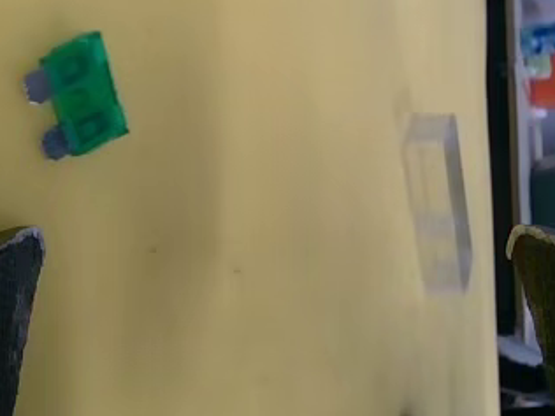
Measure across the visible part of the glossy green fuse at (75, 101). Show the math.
Real size ≈ 1.8 cm
Endpoints: (58, 44), (90, 152)
Apparent size = √((90 − 58)² + (152 − 44)²) = 113 px
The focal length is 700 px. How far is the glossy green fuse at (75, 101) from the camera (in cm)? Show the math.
Distance from the camera = focal length × real size ÷ apparent size = 700 × 1.8 ÷ 113 = 11.2 cm
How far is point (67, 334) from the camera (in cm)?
10.9
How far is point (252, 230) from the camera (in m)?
0.169
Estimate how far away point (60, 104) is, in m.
0.109
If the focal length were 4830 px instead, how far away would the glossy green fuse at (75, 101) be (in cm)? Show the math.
Distance from the camera = focal length × real size ÷ apparent size = 4830 × 1.8 ÷ 113 = 76.9 cm
